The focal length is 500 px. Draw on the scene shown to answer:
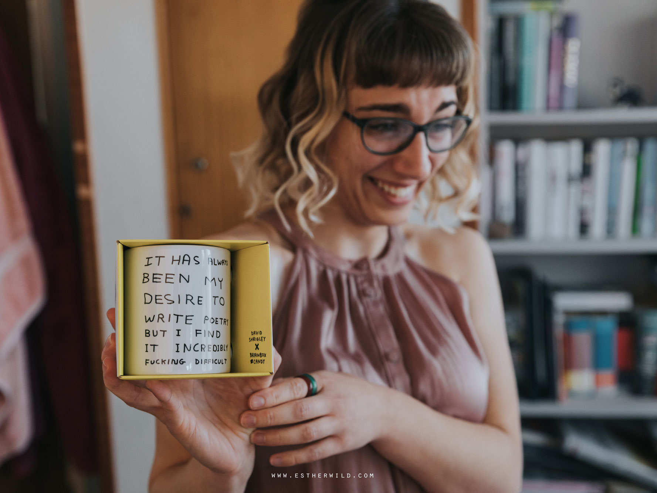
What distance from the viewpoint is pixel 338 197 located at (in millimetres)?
822

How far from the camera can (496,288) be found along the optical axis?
94 centimetres

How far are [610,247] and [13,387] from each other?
1434mm

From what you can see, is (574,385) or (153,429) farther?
(574,385)

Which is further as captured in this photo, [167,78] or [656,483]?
[656,483]

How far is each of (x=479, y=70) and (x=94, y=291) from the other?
3.10 feet

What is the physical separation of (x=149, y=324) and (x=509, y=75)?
1.12 m

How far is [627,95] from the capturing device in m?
1.26

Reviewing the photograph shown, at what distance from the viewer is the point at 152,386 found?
416mm

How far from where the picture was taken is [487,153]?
49.3 inches

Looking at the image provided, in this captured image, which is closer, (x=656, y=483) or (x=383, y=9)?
(x=383, y=9)

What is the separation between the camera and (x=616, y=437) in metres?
1.36

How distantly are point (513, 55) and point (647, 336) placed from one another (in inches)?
30.3

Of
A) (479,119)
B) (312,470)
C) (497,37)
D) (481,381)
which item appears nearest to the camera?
(312,470)

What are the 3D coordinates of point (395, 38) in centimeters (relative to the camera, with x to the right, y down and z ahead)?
(9, -28, 68)

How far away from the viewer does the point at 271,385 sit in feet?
1.84

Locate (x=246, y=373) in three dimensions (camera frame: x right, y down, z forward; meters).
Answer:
(-0.07, 0.11, 0.41)

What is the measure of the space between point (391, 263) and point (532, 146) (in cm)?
61

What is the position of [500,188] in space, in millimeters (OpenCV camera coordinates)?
(430, -144, 1246)

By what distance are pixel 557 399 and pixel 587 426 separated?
19cm

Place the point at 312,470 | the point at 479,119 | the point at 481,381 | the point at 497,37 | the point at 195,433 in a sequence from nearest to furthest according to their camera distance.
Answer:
1. the point at 195,433
2. the point at 312,470
3. the point at 481,381
4. the point at 479,119
5. the point at 497,37

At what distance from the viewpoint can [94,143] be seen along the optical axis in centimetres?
93

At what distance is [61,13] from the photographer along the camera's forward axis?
1.23 m
